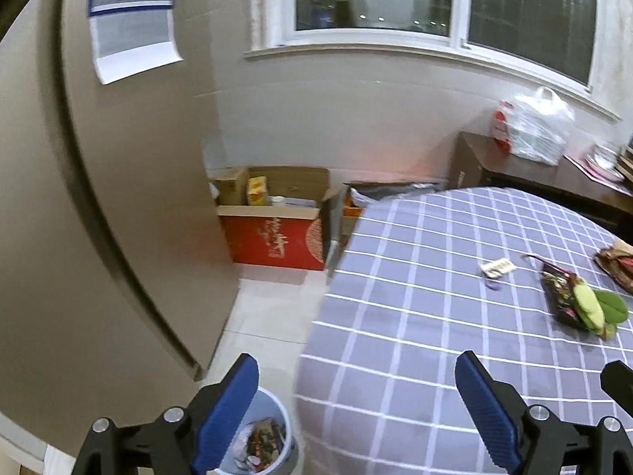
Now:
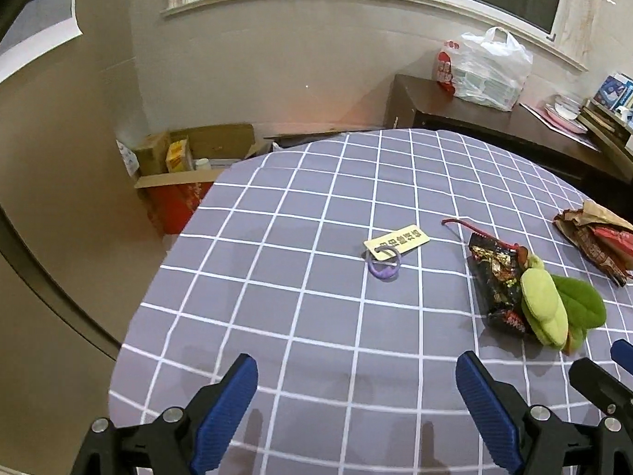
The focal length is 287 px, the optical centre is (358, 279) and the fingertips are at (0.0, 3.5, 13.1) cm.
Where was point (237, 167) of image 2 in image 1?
[376, 209]
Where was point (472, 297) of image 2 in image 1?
[544, 303]
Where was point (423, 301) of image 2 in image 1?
[518, 303]
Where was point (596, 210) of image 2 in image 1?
[622, 246]
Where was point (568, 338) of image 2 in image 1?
[604, 328]
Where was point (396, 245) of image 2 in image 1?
[498, 269]
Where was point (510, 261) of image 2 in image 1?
[565, 282]
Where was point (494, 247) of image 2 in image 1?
[556, 273]
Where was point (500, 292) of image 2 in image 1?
[561, 298]
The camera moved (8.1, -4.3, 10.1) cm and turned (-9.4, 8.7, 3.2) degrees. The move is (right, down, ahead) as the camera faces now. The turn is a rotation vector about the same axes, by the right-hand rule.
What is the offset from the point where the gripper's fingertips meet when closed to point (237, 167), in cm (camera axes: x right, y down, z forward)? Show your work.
In image 1: (376, 209)
Lens distortion: too large to triangulate
Depth by eye ≈ 24.9 cm
Right of the camera ≈ -11.9 cm
Down from the camera ≈ -11.0 cm
From the fingertips = (right, down, depth) - fingertips = (-11.9, -11.0, 24.9) - (0.0, 3.5, 13.1) = (-11.9, -14.5, 11.8) cm
Would closing now pinch that exact spot? no
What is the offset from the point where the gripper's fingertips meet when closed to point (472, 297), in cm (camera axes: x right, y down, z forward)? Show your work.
In image 1: (544, 303)
Lens distortion: significant, but it mostly cancels in the depth
Corrected for the turn = (544, 303) rotated by (9.4, -8.7, -3.2) degrees = (487, 247)
Shift in y = 247 - 297 = -50 px
Pixels from centre = 247 - 279 = -32 px
Depth = (focal length * move down - pixels from centre * move ahead) / shift = (287 * (-4.3) - (-32) * 10.1) / (-50) = (-1234.1 - (-323.2)) / (-50) = -910.9 / (-50) = 18.2 cm
Right of the camera ≈ 7.6 cm
Down from the camera ≈ 1.2 cm
From the fingertips = (right, down, depth) - fingertips = (7.6, 1.2, 18.2) - (0.0, 3.5, 13.1) = (7.6, -2.3, 5.1) cm
Would closing now pinch that exact spot? no
